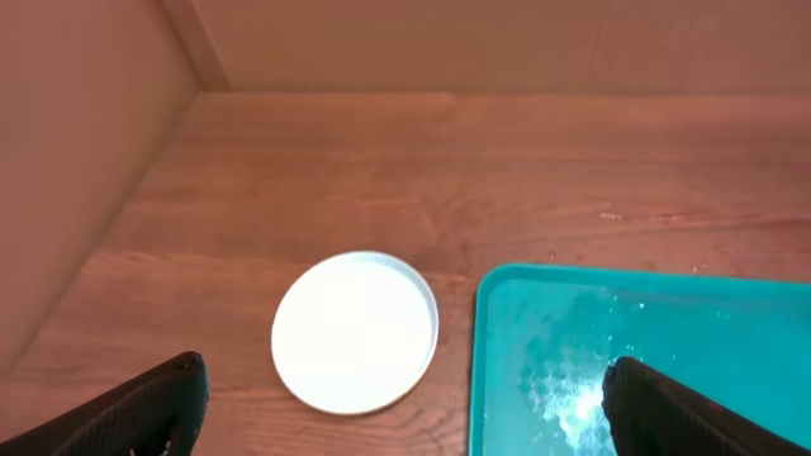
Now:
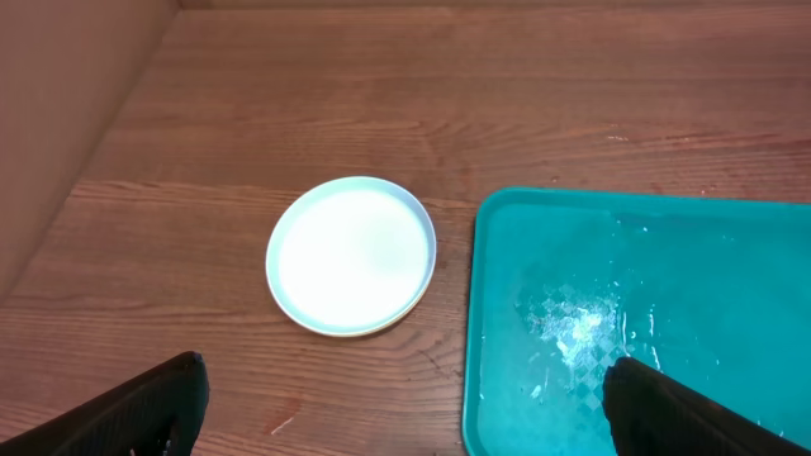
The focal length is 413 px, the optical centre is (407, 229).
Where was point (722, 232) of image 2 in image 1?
[717, 309]
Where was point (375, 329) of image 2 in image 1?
[378, 407]
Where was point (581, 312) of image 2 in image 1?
[582, 390]
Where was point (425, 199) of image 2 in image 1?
[427, 274]
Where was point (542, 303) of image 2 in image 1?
[544, 380]
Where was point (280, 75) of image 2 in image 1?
[292, 153]
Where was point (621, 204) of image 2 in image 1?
[617, 281]
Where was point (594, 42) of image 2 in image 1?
[584, 126]
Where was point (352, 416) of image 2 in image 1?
out of view
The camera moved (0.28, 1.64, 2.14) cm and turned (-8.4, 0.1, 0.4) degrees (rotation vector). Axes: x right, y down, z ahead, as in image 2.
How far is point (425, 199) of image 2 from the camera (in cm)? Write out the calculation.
Match in image 1: (427, 274)
Lens distortion: small
Corrected for the turn = (427, 274) rotated by (8.4, -0.1, -0.4) degrees = (426, 213)
Shift in y = 213 - 199 = 14 px
Pixels from centre = 213 - 229 = -16 px
Depth = (focal length * move down - pixels from centre * move ahead) / shift = (413 * 1.64 - (-16) * 2.14) / 14 = (677.32 - (-34.24)) / 14 = 711.56 / 14 = 50.8 cm
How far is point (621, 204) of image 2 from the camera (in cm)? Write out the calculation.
Match in image 1: (617, 281)
Lens distortion: small
Corrected for the turn = (617, 281) rotated by (8.4, -0.1, -0.4) degrees = (615, 219)
Shift in y = 219 - 204 = 15 px
Pixels from centre = 219 - 229 = -10 px
Depth = (focal length * move down - pixels from centre * move ahead) / shift = (413 * 1.64 - (-10) * 2.14) / 15 = (677.32 - (-21.4)) / 15 = 698.72 / 15 = 46.6 cm
